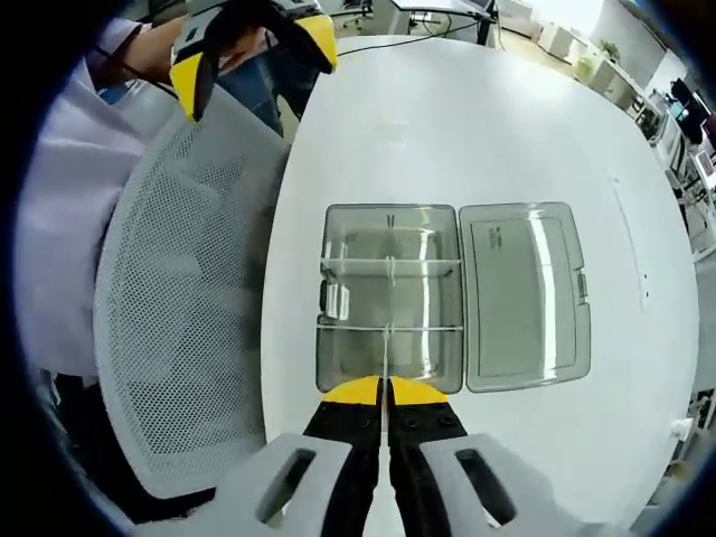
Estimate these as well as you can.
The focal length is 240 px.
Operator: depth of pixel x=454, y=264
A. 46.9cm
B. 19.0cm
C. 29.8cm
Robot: B
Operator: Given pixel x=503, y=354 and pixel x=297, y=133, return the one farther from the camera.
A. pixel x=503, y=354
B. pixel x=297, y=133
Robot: B
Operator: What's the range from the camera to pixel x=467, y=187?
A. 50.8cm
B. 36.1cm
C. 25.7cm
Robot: C
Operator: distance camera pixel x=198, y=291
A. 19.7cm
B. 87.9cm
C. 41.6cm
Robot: A
